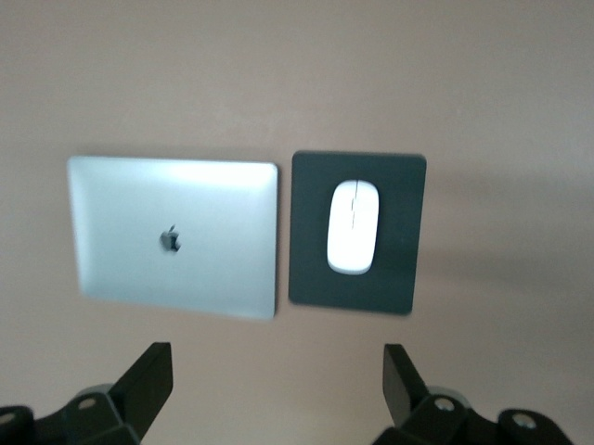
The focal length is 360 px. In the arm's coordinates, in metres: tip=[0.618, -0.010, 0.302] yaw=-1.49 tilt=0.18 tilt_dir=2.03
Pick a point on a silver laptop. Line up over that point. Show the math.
Silver laptop: pixel (174, 232)
Where the gripper would land: (331, 239)
Error right in the image ≈ -0.218 m
Error up in the image ≈ 0.007 m
Image right, in the arm's axes = (cos(yaw), sin(yaw)) = (cos(-1.49), sin(-1.49)) = (0.081, -0.997)
Image up, in the arm's axes = (-sin(yaw), cos(yaw)) = (0.997, 0.081)
Move = error right · image right + error up · image up = -0.218 · (0.081, -0.997) + 0.007 · (0.997, 0.081) = (-0.011, 0.218) m
Goal = tip + move = (0.618, -0.010) + (-0.011, 0.218) = (0.607, 0.208) m
Length of the move = √((-0.011)² + 0.218²) = 0.218 m
Already lined up (within 0.02 m)? 0.218 ≥ 0.02, so no
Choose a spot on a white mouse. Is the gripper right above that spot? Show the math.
White mouse: pixel (355, 199)
Where the gripper would land: (331, 239)
Error right in the image ≈ 0.029 m
Error up in the image ≈ 0.050 m
Image right, in the arm's axes = (cos(yaw), sin(yaw)) = (cos(-1.49), sin(-1.49)) = (0.081, -0.997)
Image up, in the arm's axes = (-sin(yaw), cos(yaw)) = (0.997, 0.081)
Move = error right · image right + error up · image up = 0.029 · (0.081, -0.997) + 0.050 · (0.997, 0.081) = (0.052, -0.025) m
Goal = tip + move = (0.618, -0.010) + (0.052, -0.025) = (0.670, -0.035) m
Length of the move = √(0.052² + (-0.025)²) = 0.058 m
Lined up (within 0.02 m)? 0.058 ≥ 0.02, so no
